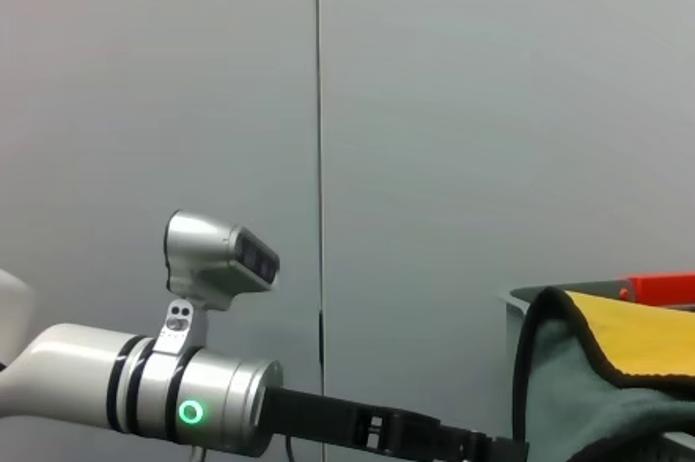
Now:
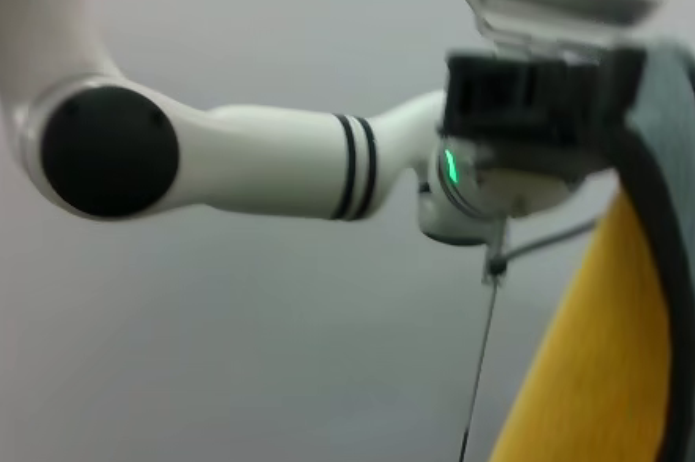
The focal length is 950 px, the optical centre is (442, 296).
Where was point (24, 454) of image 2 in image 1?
out of view
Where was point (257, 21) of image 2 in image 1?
out of view
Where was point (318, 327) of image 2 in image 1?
[141, 238]
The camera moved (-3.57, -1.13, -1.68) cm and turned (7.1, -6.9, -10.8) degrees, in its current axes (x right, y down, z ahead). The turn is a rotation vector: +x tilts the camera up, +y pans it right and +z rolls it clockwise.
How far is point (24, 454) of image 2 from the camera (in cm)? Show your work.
In image 1: out of view, so can't triangulate
Depth by eye ≈ 76.9 cm
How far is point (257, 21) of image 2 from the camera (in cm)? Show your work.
In image 1: out of view, so can't triangulate
Depth by eye ≈ 74.2 cm
